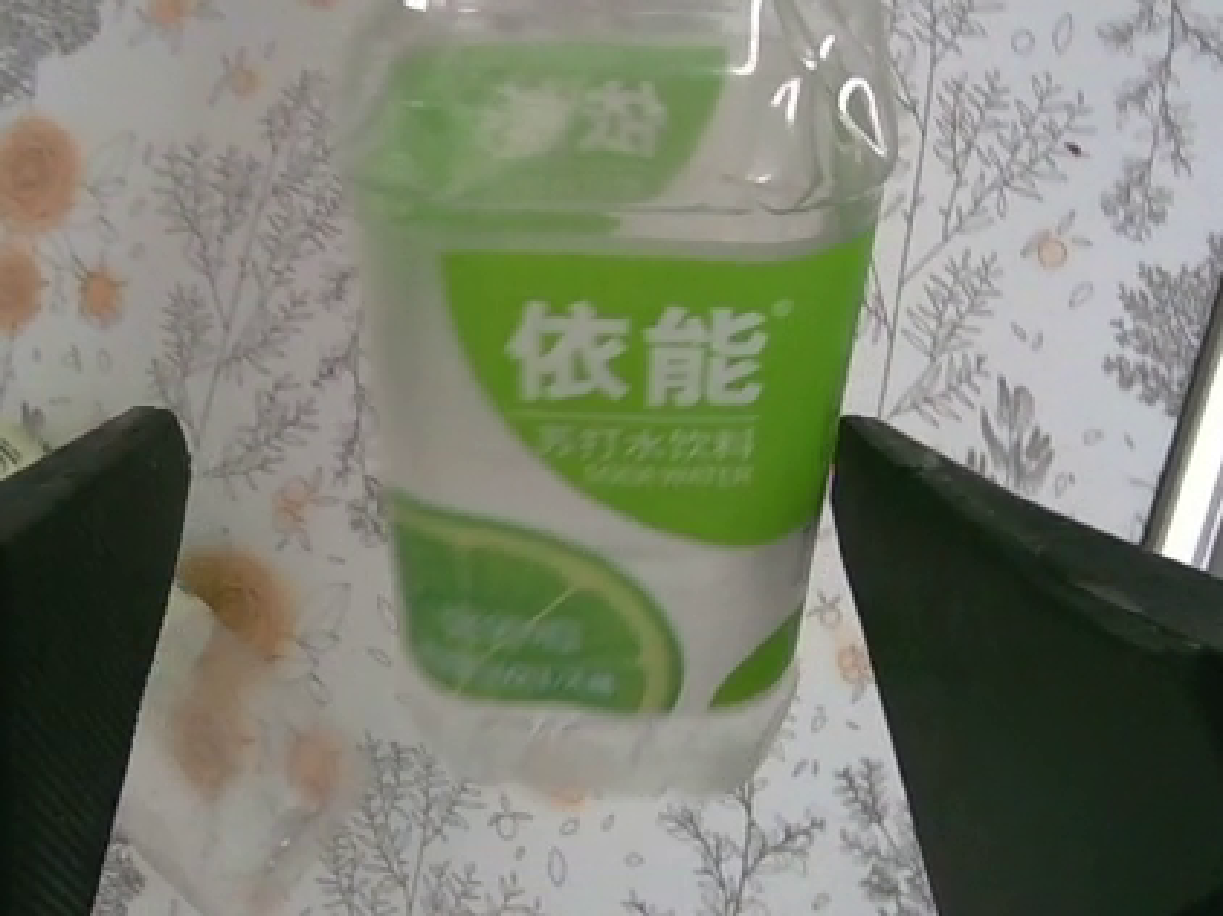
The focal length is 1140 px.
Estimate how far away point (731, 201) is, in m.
0.120
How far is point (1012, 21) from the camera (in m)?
0.334
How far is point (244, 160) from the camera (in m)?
0.390
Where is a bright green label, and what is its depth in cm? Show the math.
Pixel: (673, 384)
Endpoints: (494, 403), (841, 388)
Apparent span = √((841 − 494)² + (403 − 388)²) = 347 px
True span ≈ 4.0 cm
Distance from the camera = focal length × true span / apparent span = 1140 × 4.0 / 347 = 13.1 cm
